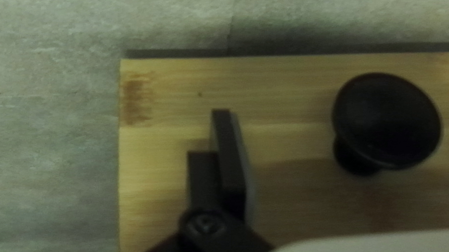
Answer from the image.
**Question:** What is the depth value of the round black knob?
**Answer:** Around 15.9cm.

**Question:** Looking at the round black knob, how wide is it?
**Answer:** Around 3.3cm, I'd say.

